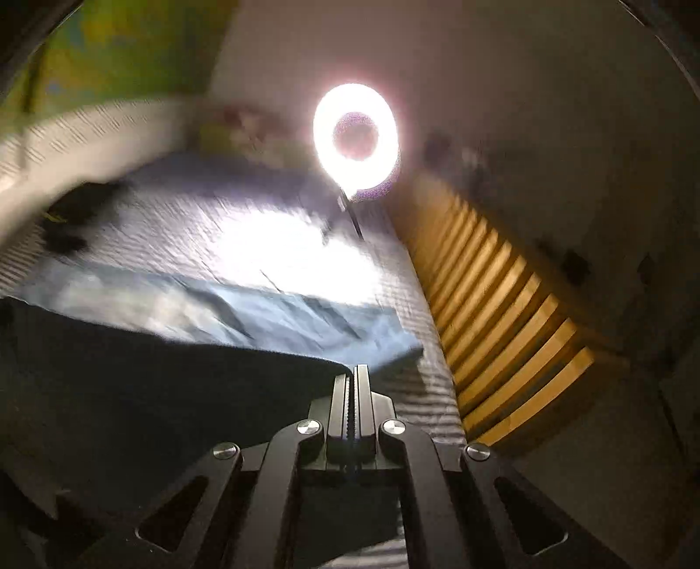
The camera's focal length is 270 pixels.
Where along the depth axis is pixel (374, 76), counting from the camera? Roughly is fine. 1132 millimetres.
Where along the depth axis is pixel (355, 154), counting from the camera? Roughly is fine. 656 millimetres.
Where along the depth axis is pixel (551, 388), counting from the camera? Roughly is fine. 307 millimetres.
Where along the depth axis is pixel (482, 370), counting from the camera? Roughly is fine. 477 millimetres.
